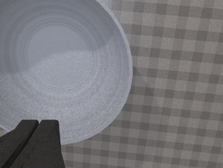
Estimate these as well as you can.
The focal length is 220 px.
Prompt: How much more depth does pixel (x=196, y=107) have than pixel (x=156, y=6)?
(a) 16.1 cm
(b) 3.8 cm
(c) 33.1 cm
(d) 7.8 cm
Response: (b)

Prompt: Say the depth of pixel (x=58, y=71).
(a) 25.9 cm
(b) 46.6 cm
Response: (a)

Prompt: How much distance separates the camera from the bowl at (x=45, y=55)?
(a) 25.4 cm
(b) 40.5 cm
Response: (a)

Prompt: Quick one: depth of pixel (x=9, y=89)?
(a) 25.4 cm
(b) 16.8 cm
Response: (a)

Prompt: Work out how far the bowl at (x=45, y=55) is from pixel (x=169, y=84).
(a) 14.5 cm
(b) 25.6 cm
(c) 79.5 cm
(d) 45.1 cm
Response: (a)

